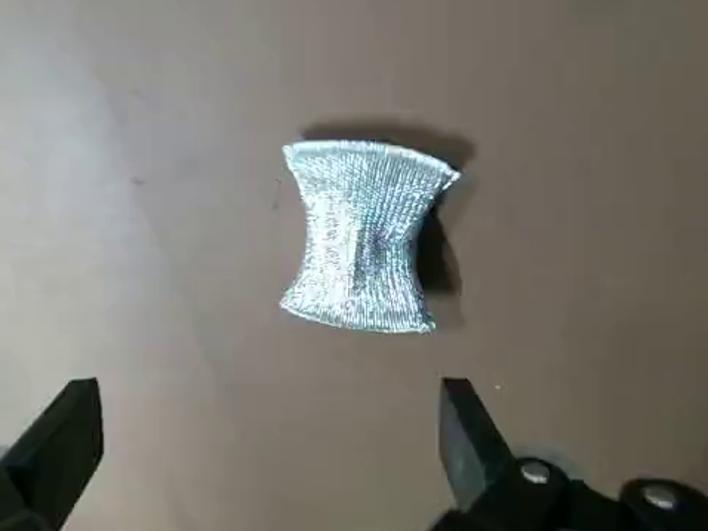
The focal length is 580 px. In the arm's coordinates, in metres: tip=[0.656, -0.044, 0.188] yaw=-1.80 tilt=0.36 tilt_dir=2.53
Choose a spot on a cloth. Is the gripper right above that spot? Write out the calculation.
Cloth: pixel (365, 236)
Where the gripper would land: (337, 141)
Error right in the image ≈ 0.017 m
Error up in the image ≈ -0.057 m
Image right, in the arm's axes = (cos(yaw), sin(yaw)) = (cos(-1.80), sin(-1.80)) = (-0.227, -0.974)
Image up, in the arm's axes = (-sin(yaw), cos(yaw)) = (0.974, -0.227)
Move = error right · image right + error up · image up = 0.017 · (-0.227, -0.974) + (-0.057) · (0.974, -0.227) = (-0.059, -0.004) m
Target = tip + move = (0.656, -0.044) + (-0.059, -0.004) = (0.597, -0.048) m
Length of the move = √((-0.059)² + (-0.004)²) = 0.059 m
Lined up (within 0.02 m)? 0.059 ≥ 0.02, so no
